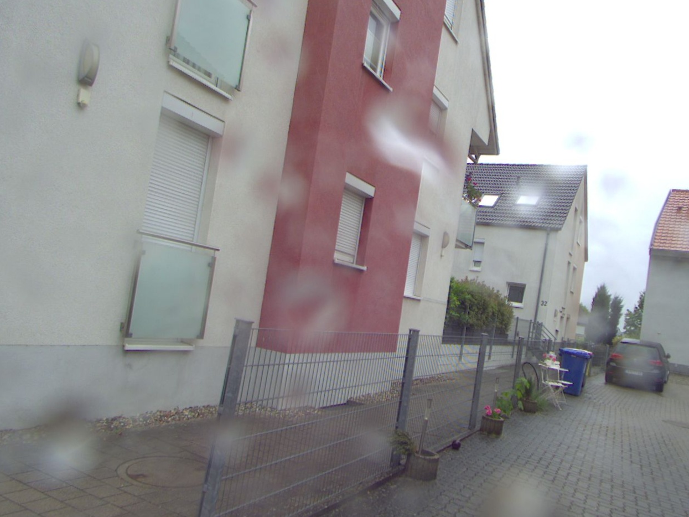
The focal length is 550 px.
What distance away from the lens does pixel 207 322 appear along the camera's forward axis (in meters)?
6.55

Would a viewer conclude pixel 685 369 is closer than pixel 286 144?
No

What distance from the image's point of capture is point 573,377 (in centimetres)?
1271

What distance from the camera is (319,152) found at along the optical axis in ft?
24.3

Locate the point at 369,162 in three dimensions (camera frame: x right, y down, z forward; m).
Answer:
(0.40, -1.42, 8.51)

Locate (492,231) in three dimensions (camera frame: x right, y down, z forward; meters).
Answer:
(7.15, -1.27, 25.87)

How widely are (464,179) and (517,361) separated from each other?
5565 millimetres

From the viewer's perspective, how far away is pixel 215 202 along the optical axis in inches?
261

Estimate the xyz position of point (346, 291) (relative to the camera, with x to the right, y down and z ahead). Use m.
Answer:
(0.03, 0.48, 8.24)

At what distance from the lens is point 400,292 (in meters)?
9.83

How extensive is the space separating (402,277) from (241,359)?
146 inches

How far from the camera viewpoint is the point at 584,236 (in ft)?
103

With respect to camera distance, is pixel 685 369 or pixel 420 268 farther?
pixel 685 369

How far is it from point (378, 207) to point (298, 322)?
8.31 ft

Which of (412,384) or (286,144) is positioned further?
(412,384)

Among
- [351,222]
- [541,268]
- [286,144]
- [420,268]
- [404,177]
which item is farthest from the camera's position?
[541,268]

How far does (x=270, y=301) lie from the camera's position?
739 cm

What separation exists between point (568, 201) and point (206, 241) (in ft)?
77.1

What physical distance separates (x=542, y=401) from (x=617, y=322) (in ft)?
92.5

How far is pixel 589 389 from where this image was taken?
1472cm

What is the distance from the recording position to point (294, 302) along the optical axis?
7.21m

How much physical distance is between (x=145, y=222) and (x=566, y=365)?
10551 mm

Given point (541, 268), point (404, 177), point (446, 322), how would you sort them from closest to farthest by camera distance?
point (404, 177)
point (446, 322)
point (541, 268)
